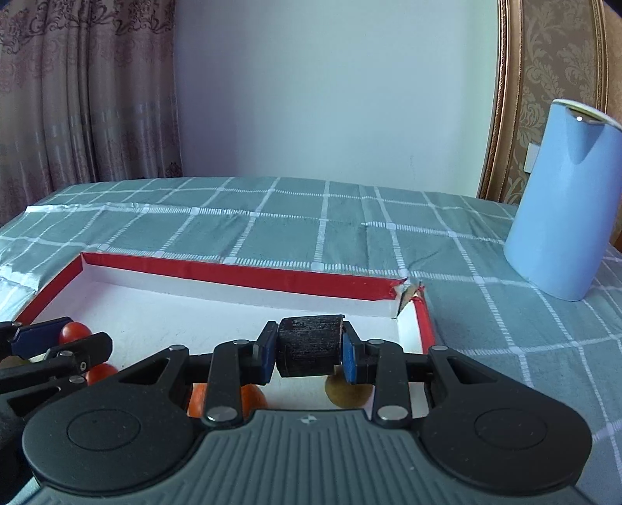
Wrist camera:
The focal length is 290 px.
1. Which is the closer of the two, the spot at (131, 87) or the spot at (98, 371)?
spot at (98, 371)
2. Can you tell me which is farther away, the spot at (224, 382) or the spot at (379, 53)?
spot at (379, 53)
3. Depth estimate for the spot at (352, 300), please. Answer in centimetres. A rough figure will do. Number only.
23
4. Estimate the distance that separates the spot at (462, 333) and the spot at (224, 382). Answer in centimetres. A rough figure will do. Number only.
22
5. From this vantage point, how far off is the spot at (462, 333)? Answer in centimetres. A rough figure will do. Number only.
22
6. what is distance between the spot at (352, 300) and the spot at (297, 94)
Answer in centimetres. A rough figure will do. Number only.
92
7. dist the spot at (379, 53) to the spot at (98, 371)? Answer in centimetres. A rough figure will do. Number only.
102
